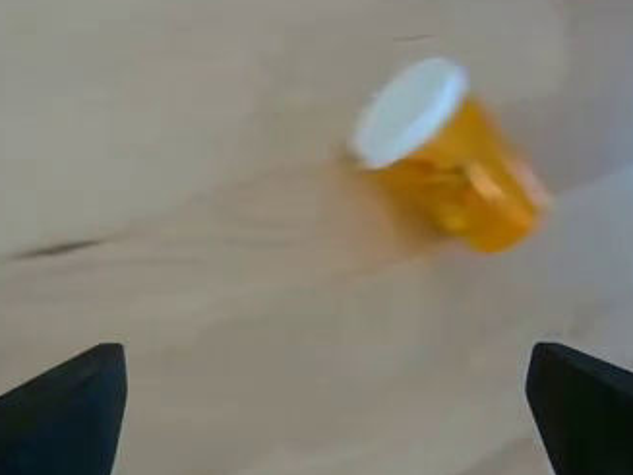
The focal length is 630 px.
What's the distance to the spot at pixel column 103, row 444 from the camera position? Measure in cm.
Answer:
9.6 cm.
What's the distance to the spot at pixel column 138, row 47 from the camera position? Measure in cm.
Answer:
20.6 cm.
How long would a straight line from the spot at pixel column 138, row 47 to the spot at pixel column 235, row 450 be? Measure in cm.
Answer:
14.1 cm.
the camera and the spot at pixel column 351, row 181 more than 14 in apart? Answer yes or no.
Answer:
No.
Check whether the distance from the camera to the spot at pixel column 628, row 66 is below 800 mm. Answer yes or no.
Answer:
Yes.
